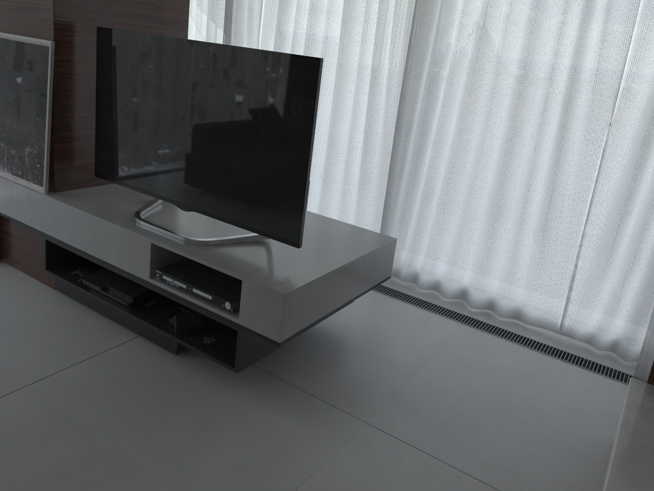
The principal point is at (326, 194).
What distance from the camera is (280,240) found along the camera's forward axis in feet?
7.10

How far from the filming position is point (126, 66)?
98.2 inches

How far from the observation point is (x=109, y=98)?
2591 millimetres

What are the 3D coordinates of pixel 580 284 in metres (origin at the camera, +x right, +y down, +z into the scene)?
(1.29, 0.46, 2.88)

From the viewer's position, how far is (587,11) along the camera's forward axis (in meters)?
2.62

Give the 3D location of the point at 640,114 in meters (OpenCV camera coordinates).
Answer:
(1.47, -0.38, 2.64)

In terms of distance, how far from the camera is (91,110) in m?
2.75

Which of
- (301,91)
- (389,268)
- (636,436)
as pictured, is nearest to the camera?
(636,436)

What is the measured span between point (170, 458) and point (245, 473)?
25 centimetres

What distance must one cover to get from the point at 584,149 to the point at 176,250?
1.97m

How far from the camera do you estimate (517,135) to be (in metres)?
2.91

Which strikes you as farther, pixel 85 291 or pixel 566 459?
pixel 85 291

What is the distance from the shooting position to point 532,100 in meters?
2.88

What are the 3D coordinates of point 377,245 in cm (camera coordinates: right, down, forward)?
(22, 22, 252)

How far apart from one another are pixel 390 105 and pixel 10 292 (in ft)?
7.31

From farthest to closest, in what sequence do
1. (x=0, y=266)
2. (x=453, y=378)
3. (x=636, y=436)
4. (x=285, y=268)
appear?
(x=0, y=266) → (x=453, y=378) → (x=285, y=268) → (x=636, y=436)

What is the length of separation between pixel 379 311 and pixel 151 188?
1343mm

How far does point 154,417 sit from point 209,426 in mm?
198

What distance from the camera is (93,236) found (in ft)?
8.12

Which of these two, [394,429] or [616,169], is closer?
[394,429]

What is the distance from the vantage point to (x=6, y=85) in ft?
8.98

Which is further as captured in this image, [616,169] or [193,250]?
[616,169]

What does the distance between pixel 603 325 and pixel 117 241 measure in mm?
2362
